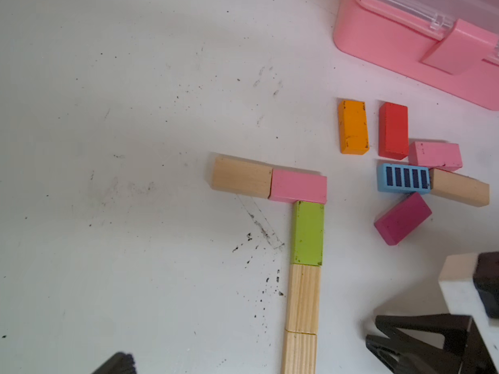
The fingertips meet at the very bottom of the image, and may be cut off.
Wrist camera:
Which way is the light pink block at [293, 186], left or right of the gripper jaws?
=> Right
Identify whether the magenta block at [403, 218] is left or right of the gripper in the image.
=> Right
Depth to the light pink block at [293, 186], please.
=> 276 millimetres
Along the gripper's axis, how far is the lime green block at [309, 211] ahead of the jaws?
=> 183 millimetres
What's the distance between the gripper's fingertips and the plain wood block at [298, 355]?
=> 168 millimetres
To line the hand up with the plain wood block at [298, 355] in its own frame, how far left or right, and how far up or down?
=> Right by 29 millimetres, then down by 130 millimetres
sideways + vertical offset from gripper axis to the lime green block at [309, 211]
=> Right by 43 millimetres, then down by 33 millimetres
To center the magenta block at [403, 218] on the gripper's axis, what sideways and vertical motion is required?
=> Right by 147 millimetres, then down by 46 millimetres
